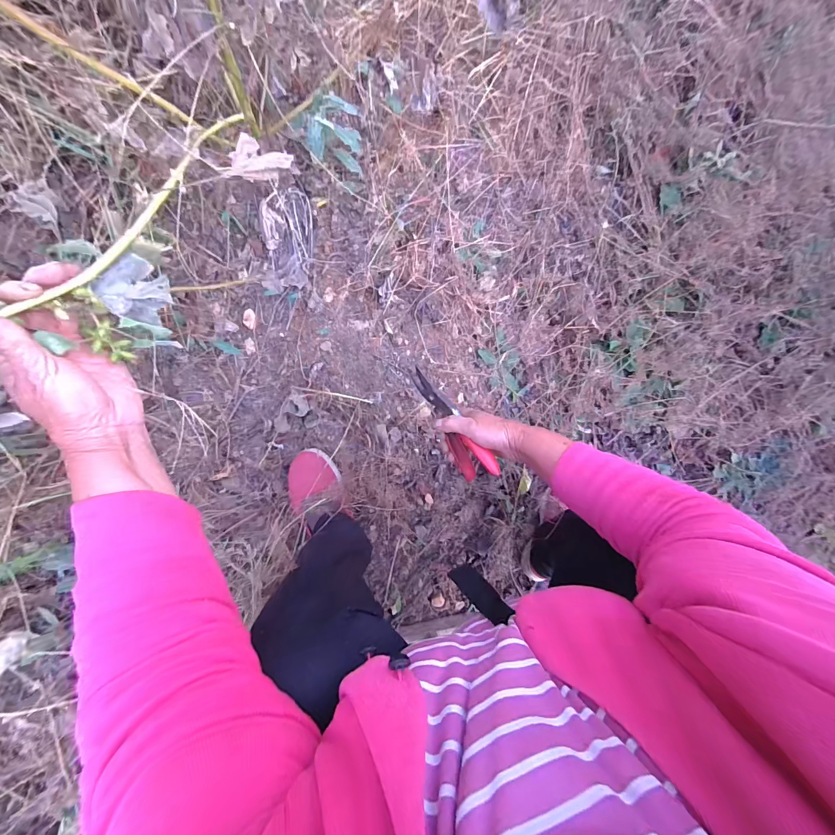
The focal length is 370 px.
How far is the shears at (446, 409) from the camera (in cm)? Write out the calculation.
Edges: (416, 366), (488, 472)
Actual size across the view ~ 19.0 cm
Apparent size = sqrt((488 - 416)**2 + (472 - 366)**2) = 128 px
Depth = focal length * actual size / apparent size = 370 * 19.0 / 128 = 54.9 cm
